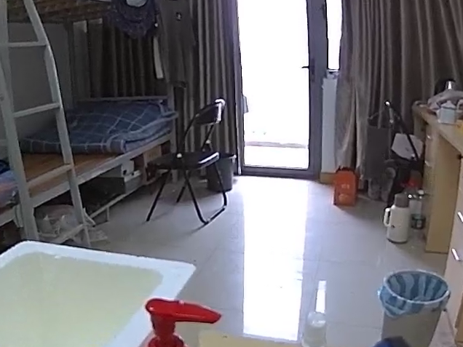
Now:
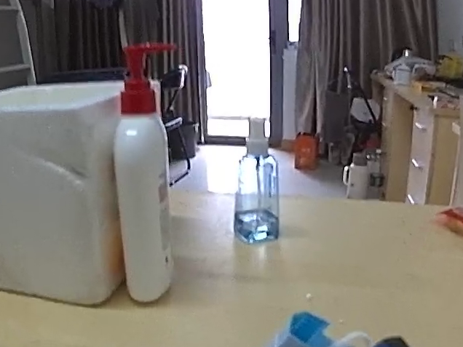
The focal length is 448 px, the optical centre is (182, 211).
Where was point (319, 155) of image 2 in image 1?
[358, 190]
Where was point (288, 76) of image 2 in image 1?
[328, 107]
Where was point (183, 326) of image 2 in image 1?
out of view
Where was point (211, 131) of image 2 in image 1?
[248, 160]
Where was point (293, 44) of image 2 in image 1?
[332, 72]
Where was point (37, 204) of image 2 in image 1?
out of view
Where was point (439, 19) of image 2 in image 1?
out of view
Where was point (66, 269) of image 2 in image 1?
out of view
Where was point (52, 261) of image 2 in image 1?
out of view
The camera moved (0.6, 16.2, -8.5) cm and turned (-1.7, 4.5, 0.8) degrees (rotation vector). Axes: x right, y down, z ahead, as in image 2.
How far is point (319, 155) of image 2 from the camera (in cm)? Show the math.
Match in image 1: (358, 190)
Lens distortion: too large to triangulate
Depth by eye ≈ 337.4 cm
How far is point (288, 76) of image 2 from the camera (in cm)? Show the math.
Match in image 1: (328, 107)
Lens distortion: too large to triangulate
Depth by eye ≈ 358.2 cm
